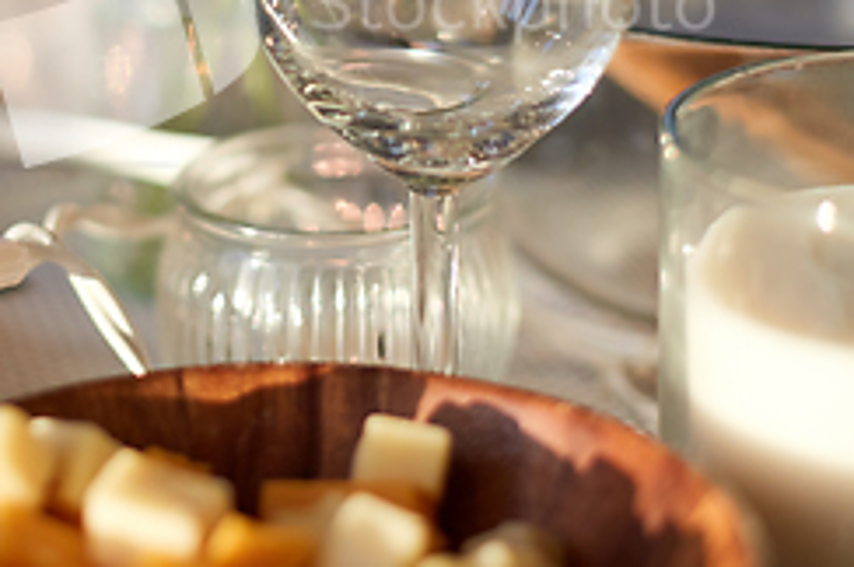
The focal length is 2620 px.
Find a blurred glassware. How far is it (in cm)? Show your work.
Pixel: (316, 260)
Edge pixels: (166, 239), (516, 285)
Apparent span = √((516 − 166)² + (285 − 239)²) = 353 px
Real span ≈ 7.4 cm
Distance from the camera = focal length × real span / apparent span = 2620 × 7.4 / 353 = 54.9 cm
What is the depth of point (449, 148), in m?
0.489
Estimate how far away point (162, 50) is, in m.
0.624
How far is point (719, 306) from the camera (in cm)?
46.8
